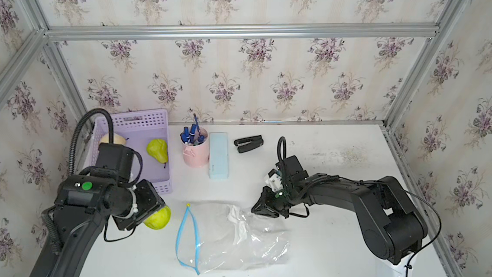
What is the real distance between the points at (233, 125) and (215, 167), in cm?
24.7
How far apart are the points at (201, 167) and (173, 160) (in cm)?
11.1
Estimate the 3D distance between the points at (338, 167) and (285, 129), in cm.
27.9
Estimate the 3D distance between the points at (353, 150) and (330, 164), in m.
0.12
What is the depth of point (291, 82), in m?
1.15
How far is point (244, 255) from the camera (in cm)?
84.8
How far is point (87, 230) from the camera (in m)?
0.46
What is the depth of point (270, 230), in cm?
94.2
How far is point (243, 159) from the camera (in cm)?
113.2
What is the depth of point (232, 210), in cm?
88.8
